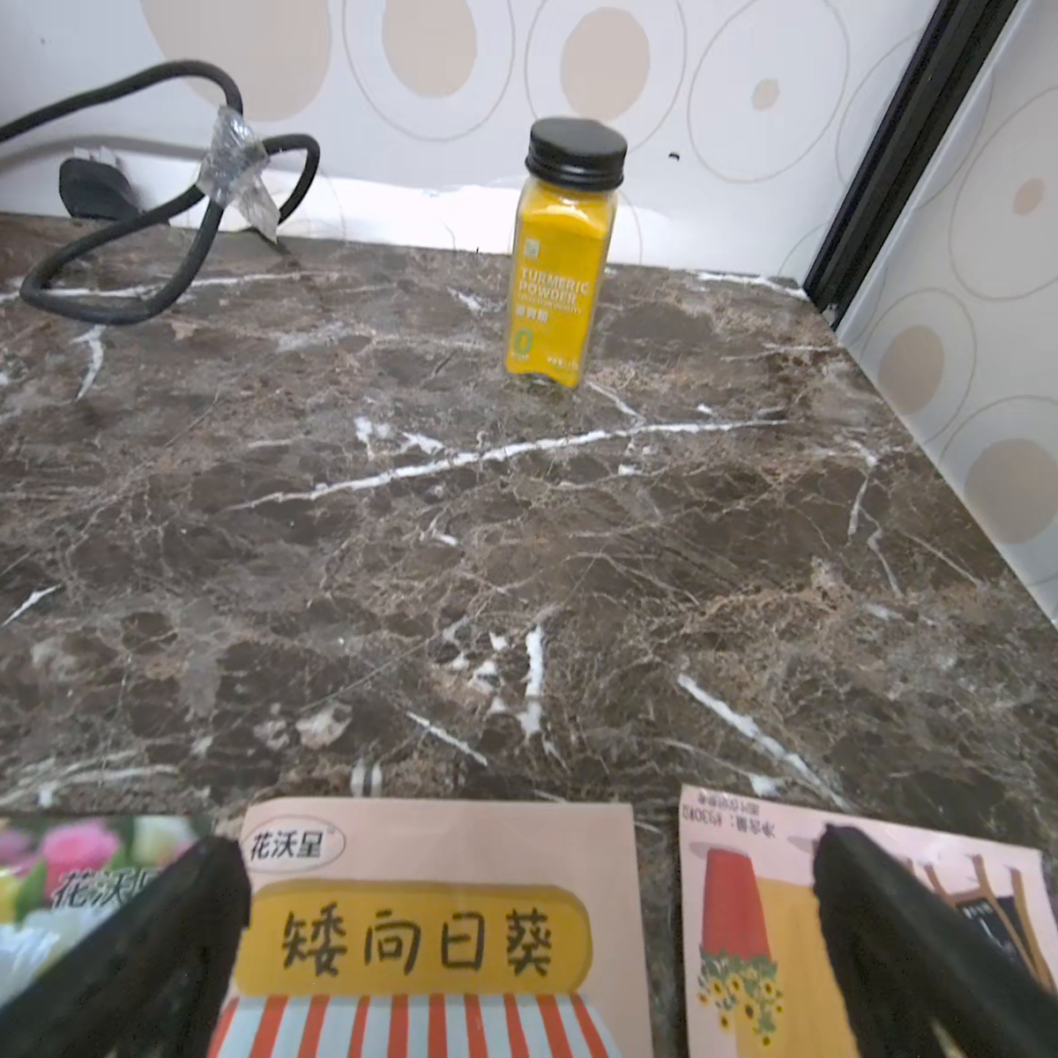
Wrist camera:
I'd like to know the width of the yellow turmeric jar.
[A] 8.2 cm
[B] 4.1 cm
B
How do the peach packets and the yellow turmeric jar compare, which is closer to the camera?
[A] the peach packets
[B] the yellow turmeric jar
A
